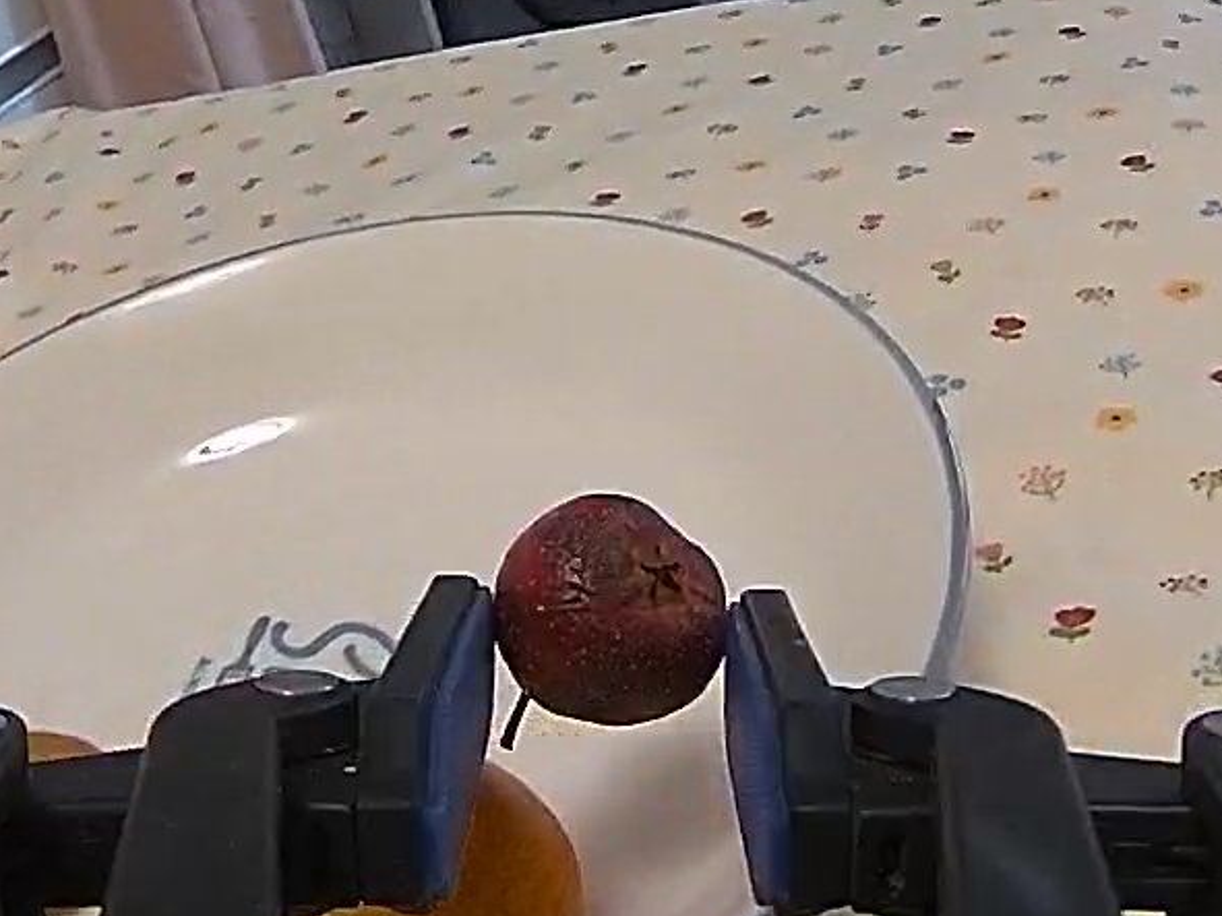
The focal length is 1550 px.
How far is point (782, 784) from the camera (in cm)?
9.9
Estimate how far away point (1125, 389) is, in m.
0.265
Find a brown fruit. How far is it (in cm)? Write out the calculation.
Location: (602, 596)
Opposite edges: (608, 495), (608, 722)
Apparent size = 722 − 495 = 227 px
True size ≈ 2.1 cm
Depth = focal length × true size ÷ apparent size = 1550 × 2.1 ÷ 227 = 14.3 cm
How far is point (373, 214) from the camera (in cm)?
40.2
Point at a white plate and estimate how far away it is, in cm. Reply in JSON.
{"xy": [214, 474], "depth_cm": 27.9}
